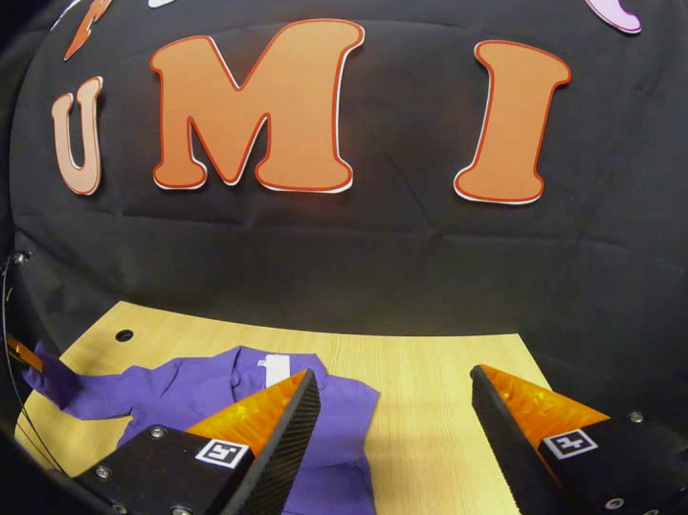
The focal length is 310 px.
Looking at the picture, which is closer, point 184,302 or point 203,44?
point 203,44

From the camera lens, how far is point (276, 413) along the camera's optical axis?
0.351ft

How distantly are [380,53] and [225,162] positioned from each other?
0.291 metres

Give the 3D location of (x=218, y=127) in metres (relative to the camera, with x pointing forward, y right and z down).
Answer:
(0.400, -0.196, -0.218)

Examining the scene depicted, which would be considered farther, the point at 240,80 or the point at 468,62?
the point at 240,80

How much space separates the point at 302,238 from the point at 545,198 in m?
0.423

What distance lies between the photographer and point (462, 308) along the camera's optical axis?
59.7cm

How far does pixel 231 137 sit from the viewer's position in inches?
16.07

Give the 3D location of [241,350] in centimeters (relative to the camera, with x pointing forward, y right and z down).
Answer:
(59.6, -21.9, 21.9)

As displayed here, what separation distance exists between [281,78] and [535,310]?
0.706 metres

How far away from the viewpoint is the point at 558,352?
61.0cm

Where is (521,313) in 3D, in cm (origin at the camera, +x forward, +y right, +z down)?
(59.7, 39.2, 14.9)

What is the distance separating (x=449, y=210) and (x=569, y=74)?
339mm

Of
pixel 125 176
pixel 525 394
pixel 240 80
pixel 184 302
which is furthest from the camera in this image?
pixel 184 302

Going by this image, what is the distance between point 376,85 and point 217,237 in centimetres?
39.3

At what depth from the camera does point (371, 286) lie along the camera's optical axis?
576 millimetres

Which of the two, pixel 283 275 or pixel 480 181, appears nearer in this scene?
pixel 480 181

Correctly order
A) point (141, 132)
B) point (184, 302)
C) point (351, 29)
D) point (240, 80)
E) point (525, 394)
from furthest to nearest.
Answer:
point (184, 302) > point (141, 132) > point (240, 80) > point (351, 29) > point (525, 394)

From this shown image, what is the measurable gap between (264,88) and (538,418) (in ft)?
1.564

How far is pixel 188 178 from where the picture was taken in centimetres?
45.6

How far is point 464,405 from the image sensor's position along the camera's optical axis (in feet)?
1.525

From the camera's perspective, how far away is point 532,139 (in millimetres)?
369

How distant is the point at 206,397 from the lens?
1.509ft
